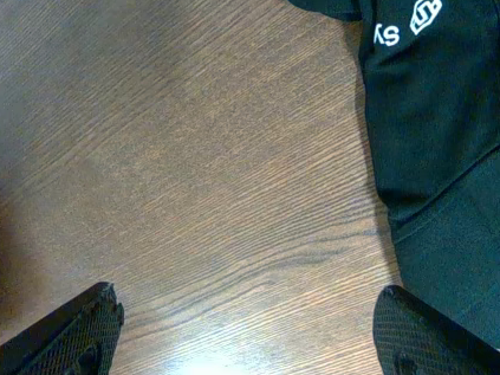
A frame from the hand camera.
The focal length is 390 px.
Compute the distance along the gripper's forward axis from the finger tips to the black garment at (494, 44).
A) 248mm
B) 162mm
B
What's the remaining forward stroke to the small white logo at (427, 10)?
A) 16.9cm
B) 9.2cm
A
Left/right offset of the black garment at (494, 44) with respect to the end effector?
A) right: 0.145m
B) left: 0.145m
A
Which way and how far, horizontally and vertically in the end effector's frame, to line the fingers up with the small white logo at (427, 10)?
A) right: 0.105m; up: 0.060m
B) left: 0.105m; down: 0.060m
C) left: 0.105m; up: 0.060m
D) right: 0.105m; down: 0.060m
A
